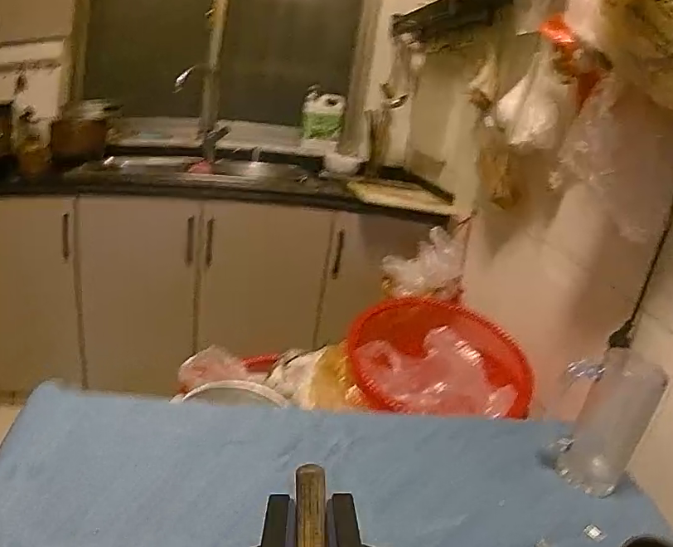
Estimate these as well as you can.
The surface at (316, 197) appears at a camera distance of 4.6 feet.
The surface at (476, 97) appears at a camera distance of 4.0 feet.
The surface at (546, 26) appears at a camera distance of 2.5 feet.
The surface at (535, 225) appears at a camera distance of 3.4 feet.
